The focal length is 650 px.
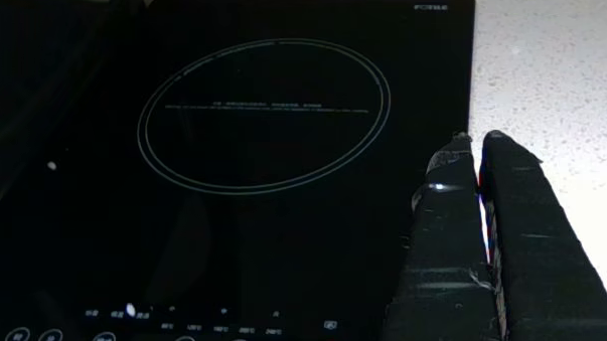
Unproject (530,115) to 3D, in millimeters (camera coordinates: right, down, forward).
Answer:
(174, -42, 477)

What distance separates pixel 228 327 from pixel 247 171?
0.422 feet

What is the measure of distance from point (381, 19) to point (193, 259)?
293 millimetres

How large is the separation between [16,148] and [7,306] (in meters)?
0.11

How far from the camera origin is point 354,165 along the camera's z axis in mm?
464

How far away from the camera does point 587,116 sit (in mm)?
467

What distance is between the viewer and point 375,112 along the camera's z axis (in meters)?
0.50

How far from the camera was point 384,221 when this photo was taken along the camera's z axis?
422 millimetres

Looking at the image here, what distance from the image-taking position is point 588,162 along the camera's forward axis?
433mm

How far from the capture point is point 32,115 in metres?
0.48

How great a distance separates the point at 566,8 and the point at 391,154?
254 millimetres

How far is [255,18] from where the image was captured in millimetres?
626

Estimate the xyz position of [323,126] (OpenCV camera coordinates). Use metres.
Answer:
(0.017, -0.033, 0.501)

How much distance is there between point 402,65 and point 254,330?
10.45 inches

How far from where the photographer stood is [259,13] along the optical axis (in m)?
0.63

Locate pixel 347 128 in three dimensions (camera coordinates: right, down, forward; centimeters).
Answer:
(3.5, -3.1, 49.5)

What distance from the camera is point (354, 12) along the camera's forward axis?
61.3 centimetres
